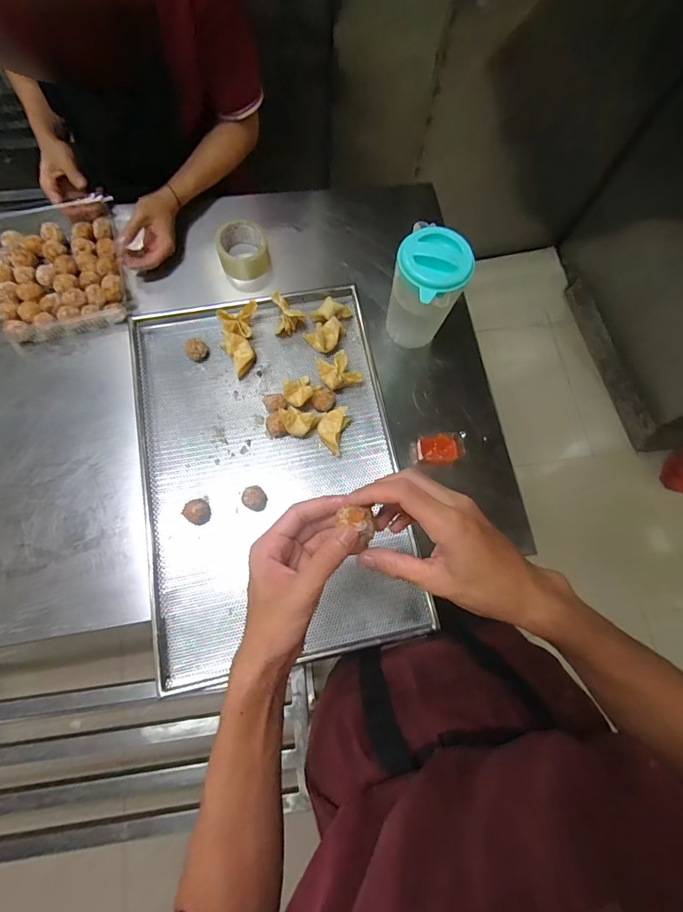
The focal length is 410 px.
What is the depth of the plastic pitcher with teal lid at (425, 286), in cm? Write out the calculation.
Opposite edges: (458, 233), (390, 339)
Actual size ≈ 21.5 cm
Size in pixels = √((458 - 390)² + (339 - 233)²) = 126 px
Depth = focal length × actual size / size in pixels = 410 × 21.5 / 126 = 70.0 cm
